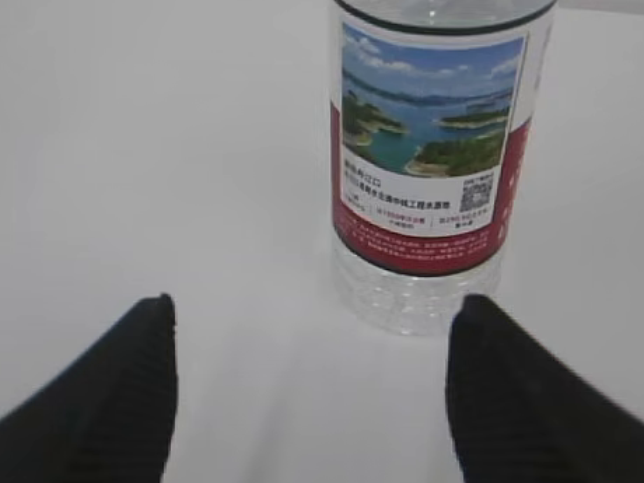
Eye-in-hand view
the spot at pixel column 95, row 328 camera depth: 25.7 cm
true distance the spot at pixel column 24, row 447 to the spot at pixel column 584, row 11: 42.9 cm
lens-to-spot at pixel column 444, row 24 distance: 16.2 cm
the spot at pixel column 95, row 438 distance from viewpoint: 8.3 cm
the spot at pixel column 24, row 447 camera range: 7.7 cm
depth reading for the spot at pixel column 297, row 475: 21.7 cm
